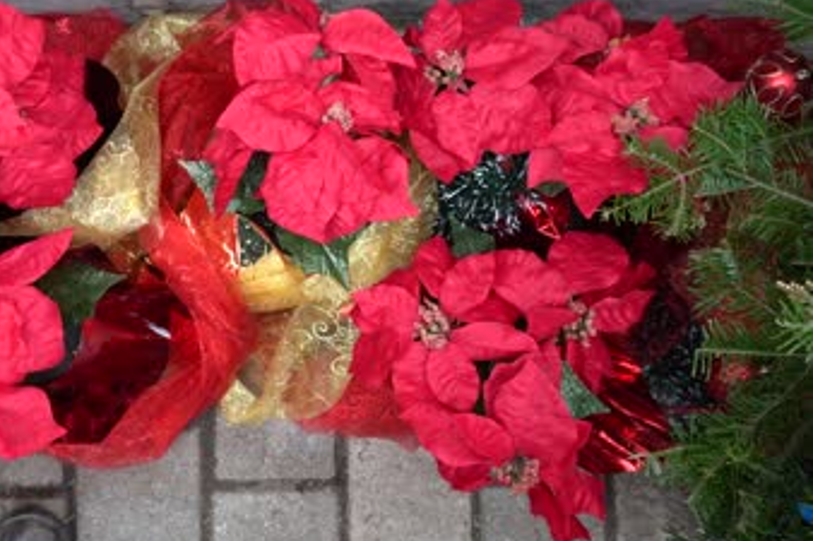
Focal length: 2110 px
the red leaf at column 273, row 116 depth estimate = 187.5 cm
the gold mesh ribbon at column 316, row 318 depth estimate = 215.9 cm
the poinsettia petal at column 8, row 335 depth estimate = 188.2 cm
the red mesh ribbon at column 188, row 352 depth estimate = 221.4 cm
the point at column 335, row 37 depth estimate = 190.0 cm
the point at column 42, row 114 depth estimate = 194.8 cm
